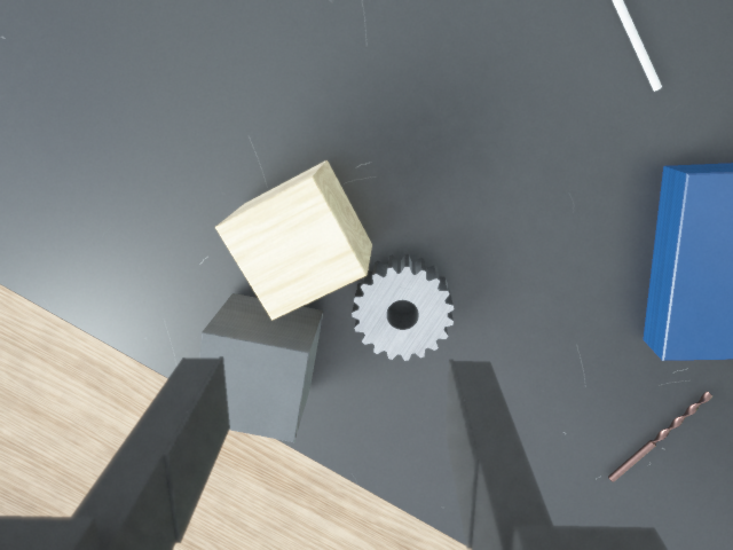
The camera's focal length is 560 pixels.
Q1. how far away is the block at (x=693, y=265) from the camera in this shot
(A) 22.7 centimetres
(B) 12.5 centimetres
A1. A

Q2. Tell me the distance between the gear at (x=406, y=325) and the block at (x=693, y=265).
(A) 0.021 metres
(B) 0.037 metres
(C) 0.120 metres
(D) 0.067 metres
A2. C

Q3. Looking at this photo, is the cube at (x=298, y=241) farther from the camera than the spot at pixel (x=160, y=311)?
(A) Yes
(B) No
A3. B

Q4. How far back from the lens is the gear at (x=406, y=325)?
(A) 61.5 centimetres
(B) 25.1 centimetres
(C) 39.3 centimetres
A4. B

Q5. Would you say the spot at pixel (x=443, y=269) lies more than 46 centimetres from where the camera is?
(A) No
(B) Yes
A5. A

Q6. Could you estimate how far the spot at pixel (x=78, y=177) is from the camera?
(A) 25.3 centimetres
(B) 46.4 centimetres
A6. A

